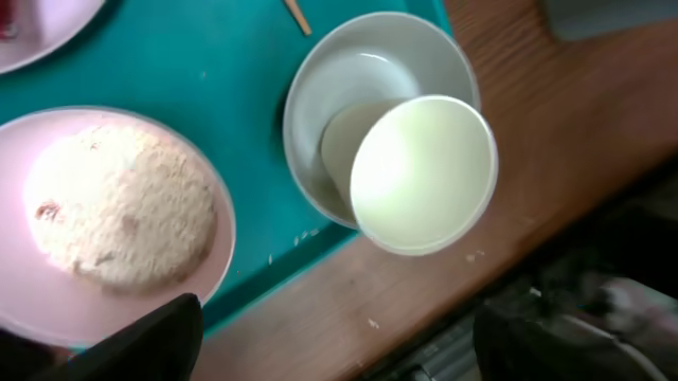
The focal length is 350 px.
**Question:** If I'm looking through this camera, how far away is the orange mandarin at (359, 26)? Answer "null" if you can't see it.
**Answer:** null

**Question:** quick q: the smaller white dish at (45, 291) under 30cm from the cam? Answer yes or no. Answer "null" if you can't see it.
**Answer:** Yes.

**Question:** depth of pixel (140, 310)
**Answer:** Around 19.8cm.

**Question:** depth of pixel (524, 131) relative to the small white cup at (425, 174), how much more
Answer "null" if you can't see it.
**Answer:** Around 11.8cm.

